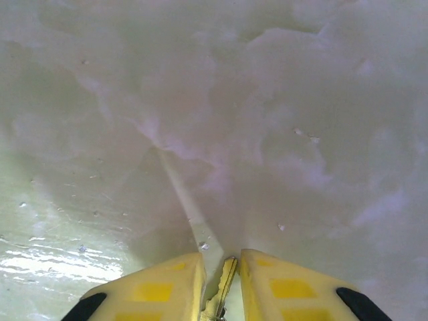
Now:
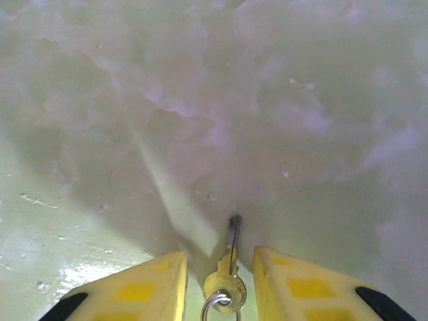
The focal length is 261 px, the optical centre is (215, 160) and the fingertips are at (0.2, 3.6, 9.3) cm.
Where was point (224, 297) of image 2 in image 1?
out of view
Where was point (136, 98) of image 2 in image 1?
[128, 131]
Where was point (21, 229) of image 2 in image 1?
out of view
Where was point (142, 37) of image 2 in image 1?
[138, 59]
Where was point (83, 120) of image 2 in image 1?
[63, 149]
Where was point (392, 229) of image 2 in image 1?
[371, 284]
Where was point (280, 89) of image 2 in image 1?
[286, 140]
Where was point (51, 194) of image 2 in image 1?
[20, 233]
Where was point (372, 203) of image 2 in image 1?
[357, 260]
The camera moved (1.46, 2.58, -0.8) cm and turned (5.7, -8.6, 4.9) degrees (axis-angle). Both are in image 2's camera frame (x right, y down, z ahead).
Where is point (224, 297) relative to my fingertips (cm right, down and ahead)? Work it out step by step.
Match in image 1: out of view, so can't triangulate
Estimated depth ≈ 9.1 cm
Right of the camera = (x - centre x) × depth / focal length = (224 - 215) × 9.1 / 261 = 0.3 cm
Down from the camera = (y - centre y) × depth / focal length = (297 - 160) × 9.1 / 261 = 4.8 cm
From the fingertips = (right, down, depth) - fingertips = (0.3, 4.8, 9.1) - (0.2, 3.6, 9.3) = (0.1, 1.2, -0.2) cm
Between the fingers? maybe
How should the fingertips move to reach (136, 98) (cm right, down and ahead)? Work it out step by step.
Match in image 1: (128, 131)
Lens distortion: small
Corrected for the turn = (128, 131) rotated by (-5.7, 8.6, -4.9) degrees = (169, 163)
Shift in y = 163 - 98 = 65 px
Pixels from centre = 163 - 160 = 3 px
Depth = (focal length × move down - pixels from centre × move ahead) / shift = (261 × 2.58 - 3 × (-0.8)) / 65 = (673.38 - (-2.4)) / 65 = 675.78 / 65 = 10.4 cm
Right of the camera = (x - centre x) × depth / focal length = (136 - 215) × 10.4 / 261 = -3.1 cm
Down from the camera = (y - centre y) × depth / focal length = (98 - 160) × 10.4 / 261 = -2.5 cm
From the fingertips = (right, down, depth) - fingertips = (-3.1, -2.5, 10.4) - (0.2, 3.6, 9.3) = (-3.3, -6.1, 1.1) cm
Between the fingers? no
